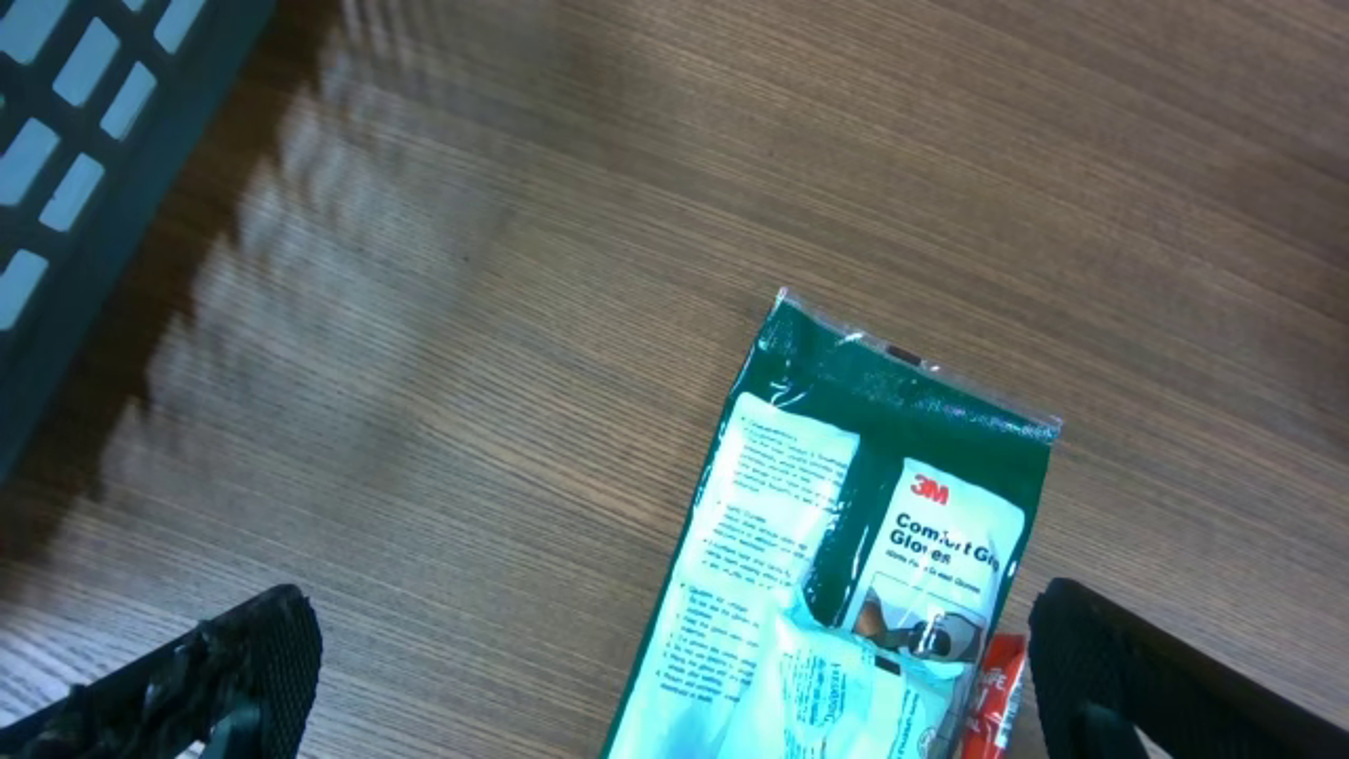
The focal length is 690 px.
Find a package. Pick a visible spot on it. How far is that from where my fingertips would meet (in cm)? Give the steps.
Where the fingertips would meet: at (670, 624), depth ≈ 9.5 cm
Package: at (869, 492), depth ≈ 26.9 cm
Forward = object depth − fingertip depth = 26.9 − 9.5 = 17.4 cm
Right of the fingertips ≈ 7.7 cm
Down from the fingertips ≈ 1.0 cm
Total distance = √(forward² + right² + down²) = √(17.4² + 7.7² + 1.0²) = 19.1 cm
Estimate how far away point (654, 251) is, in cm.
29.5
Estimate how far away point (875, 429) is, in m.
0.275
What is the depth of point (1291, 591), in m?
0.293
